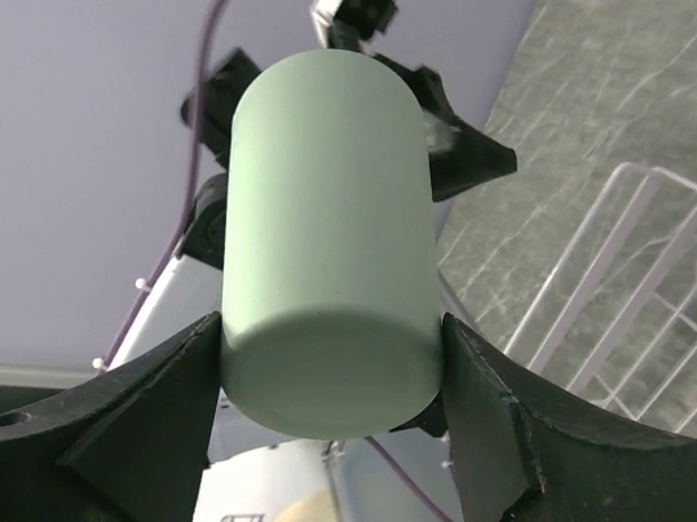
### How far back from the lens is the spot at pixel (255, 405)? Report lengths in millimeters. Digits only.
139

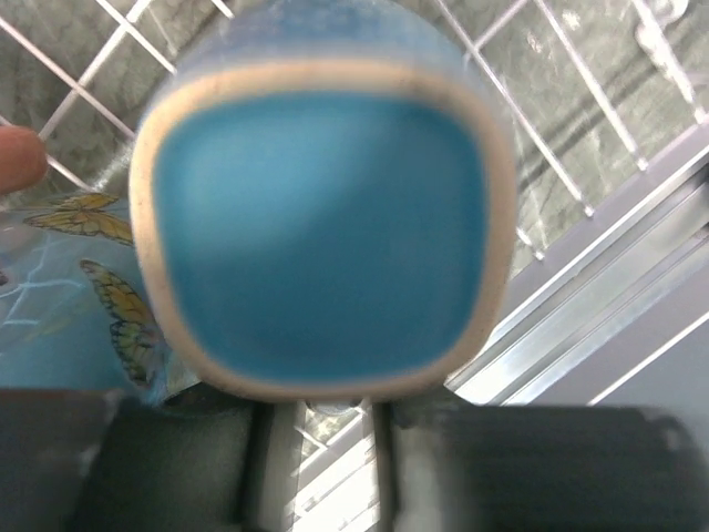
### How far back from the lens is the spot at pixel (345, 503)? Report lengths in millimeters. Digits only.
281

